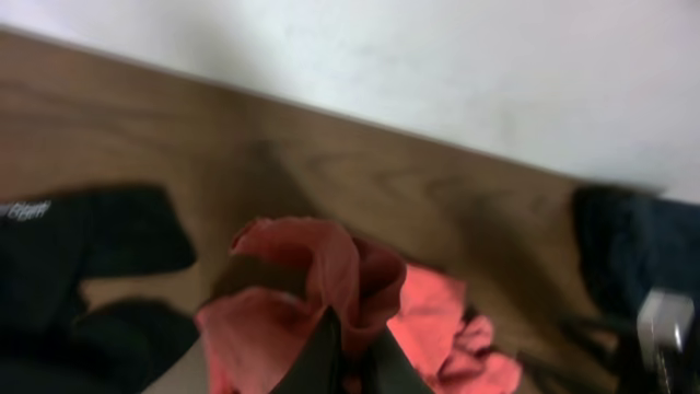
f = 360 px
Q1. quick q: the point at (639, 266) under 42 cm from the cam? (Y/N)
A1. N

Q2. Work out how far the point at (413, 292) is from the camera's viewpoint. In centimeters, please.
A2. 50.0 cm

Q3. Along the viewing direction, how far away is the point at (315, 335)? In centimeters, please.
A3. 7.3 cm

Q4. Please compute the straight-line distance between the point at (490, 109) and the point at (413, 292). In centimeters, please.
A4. 31.0 cm

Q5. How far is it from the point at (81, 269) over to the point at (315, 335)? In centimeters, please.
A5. 41.5 cm

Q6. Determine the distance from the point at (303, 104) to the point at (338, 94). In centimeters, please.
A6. 6.4 cm

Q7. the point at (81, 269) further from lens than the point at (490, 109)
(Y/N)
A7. N

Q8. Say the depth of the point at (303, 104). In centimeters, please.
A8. 57.2 cm

